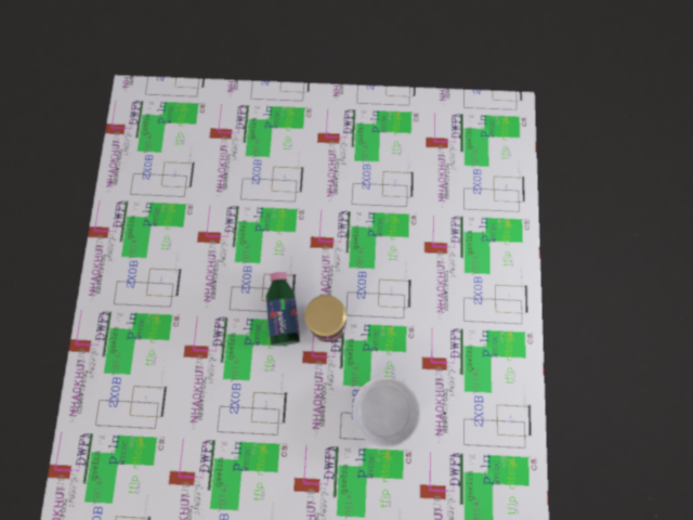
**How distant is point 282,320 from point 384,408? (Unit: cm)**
23.4 centimeters

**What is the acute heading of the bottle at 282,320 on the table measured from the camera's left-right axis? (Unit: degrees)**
83 deg

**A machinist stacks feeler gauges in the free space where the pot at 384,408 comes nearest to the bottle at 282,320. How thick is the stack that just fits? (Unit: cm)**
13.2 centimeters

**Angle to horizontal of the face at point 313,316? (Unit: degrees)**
1 deg

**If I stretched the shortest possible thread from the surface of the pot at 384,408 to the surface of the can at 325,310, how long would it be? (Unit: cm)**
9.1 centimeters

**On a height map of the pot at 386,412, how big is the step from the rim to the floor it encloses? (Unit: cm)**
4.2 centimeters

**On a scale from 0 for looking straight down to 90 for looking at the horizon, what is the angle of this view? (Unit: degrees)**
14 deg

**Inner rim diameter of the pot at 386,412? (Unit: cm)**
10.7 centimeters

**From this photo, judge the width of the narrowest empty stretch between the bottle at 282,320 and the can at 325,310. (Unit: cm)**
1.8 centimeters

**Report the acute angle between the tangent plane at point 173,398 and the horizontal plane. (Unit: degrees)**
0 deg

